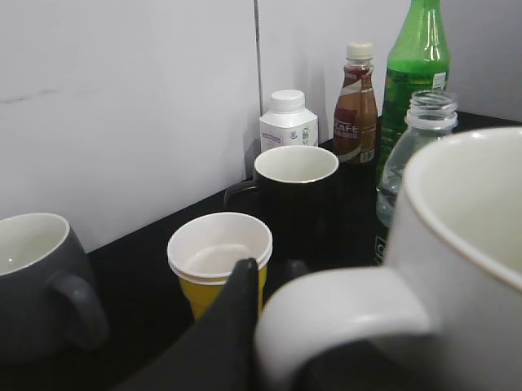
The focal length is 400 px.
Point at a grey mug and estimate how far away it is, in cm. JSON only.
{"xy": [33, 278], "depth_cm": 25.5}
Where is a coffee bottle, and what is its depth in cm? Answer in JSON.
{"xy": [356, 101], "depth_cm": 47.3}
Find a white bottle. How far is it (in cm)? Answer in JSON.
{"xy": [287, 121], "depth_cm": 41.4}
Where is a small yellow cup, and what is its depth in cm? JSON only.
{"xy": [218, 261], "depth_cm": 27.5}
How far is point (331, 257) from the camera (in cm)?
35.1
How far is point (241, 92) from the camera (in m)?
0.452
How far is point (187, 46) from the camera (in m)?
0.391
